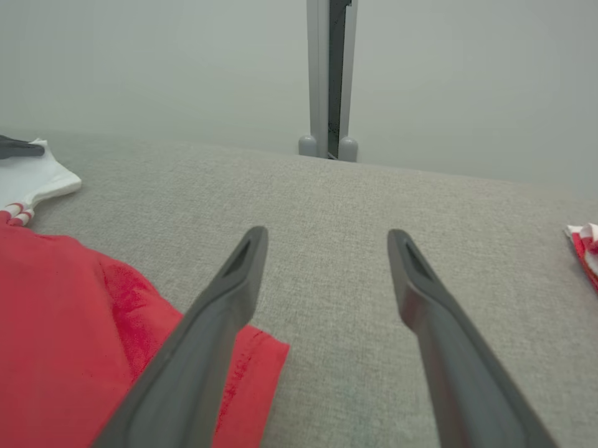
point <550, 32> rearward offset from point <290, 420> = 26.3 centimetres
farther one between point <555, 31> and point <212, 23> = point <212, 23>
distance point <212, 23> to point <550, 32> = 54.0 centimetres
